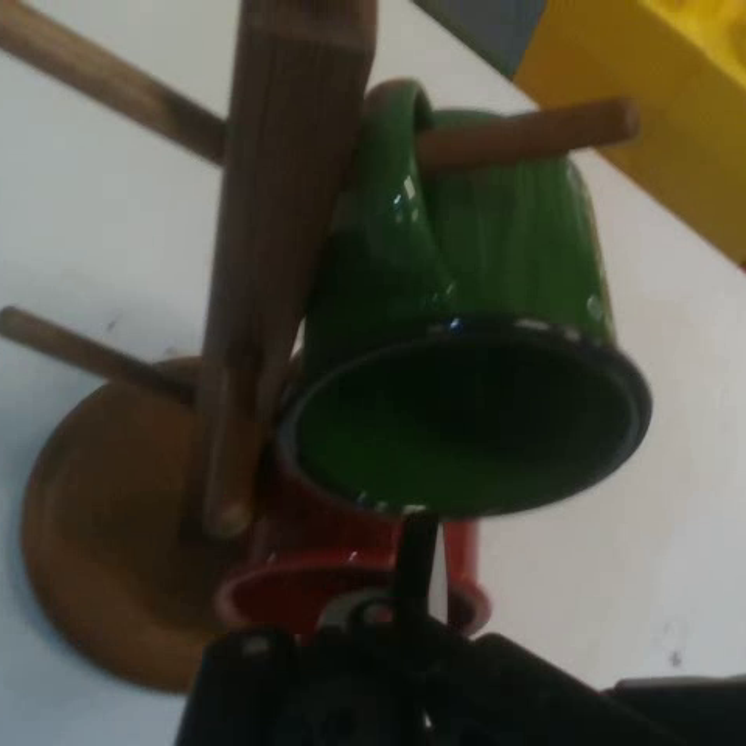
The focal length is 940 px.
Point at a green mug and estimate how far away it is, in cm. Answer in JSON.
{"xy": [470, 389], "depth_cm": 27.4}
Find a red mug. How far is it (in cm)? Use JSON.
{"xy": [317, 550], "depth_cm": 29.5}
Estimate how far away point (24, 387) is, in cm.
41.8
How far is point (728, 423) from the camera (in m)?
0.52
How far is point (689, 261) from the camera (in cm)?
56.6
